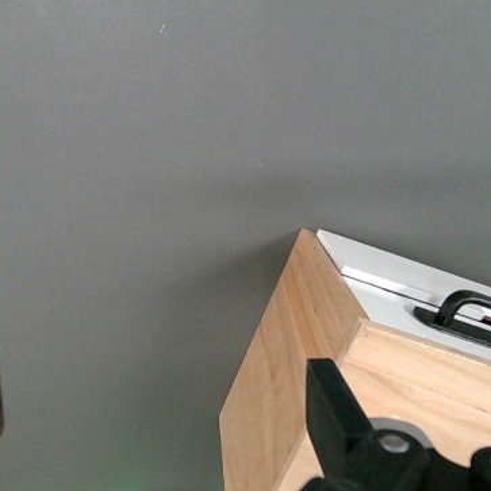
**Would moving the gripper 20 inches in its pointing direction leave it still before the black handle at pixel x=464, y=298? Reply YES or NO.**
NO

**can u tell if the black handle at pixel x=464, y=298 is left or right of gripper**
Right

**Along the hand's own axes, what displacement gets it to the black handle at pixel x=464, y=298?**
Right 9.0 inches, then down 1.6 inches, then forward 9.8 inches

